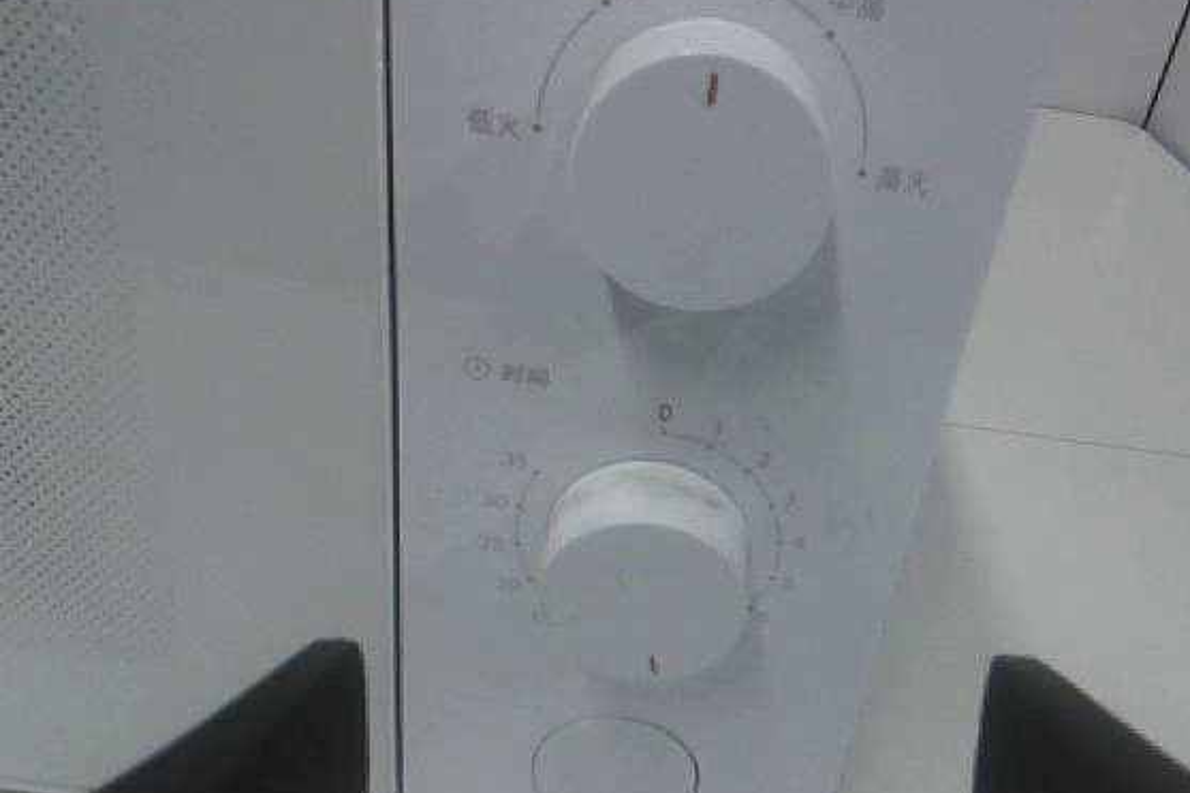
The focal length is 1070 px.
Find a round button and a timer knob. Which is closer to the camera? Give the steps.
Round button: pixel (616, 774), depth ≈ 22.4 cm
Timer knob: pixel (642, 569), depth ≈ 17.6 cm
Compare the depths: 17.6 < 22.4
Closer: timer knob
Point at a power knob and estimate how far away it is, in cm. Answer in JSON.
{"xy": [701, 167], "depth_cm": 14.1}
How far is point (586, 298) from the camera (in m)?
0.17
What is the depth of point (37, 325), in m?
0.17
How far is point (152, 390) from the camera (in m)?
0.18
